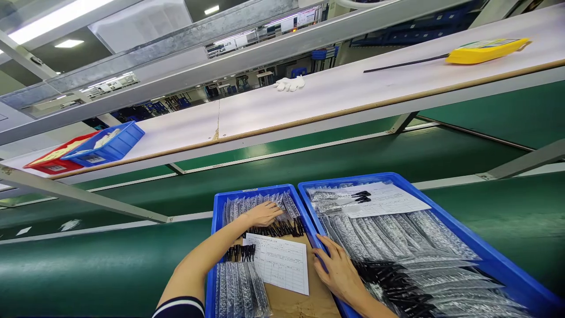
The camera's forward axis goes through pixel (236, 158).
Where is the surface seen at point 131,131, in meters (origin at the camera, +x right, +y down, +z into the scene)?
(-0.332, -0.113, 0.439)

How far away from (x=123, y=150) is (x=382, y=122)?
2.076 meters

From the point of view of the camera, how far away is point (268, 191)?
2.124ft

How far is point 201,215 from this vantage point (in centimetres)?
82.2

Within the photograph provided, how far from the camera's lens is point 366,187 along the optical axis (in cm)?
55.9

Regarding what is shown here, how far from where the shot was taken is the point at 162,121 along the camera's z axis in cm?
54.5

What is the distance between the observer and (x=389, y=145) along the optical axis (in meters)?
0.947

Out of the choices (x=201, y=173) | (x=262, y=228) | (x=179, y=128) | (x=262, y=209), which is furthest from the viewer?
(x=201, y=173)

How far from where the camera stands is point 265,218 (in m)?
0.495

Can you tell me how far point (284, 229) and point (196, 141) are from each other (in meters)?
0.550

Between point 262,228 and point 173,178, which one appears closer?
point 262,228

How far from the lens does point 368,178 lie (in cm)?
57.0

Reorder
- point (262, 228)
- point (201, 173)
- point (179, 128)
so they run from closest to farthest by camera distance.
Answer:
1. point (179, 128)
2. point (262, 228)
3. point (201, 173)

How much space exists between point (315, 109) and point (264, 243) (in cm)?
61.2

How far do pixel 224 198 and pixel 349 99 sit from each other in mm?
629

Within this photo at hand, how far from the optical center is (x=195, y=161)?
51.84 inches

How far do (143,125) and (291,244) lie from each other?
847mm

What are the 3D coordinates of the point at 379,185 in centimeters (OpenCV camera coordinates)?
(57.4, 14.7, 55.2)

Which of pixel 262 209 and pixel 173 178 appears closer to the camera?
pixel 262 209

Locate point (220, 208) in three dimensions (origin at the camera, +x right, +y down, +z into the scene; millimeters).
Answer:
(-70, 303, 628)

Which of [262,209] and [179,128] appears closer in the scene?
[179,128]

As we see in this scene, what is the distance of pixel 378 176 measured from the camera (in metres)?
0.562

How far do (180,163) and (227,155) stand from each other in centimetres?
47.8
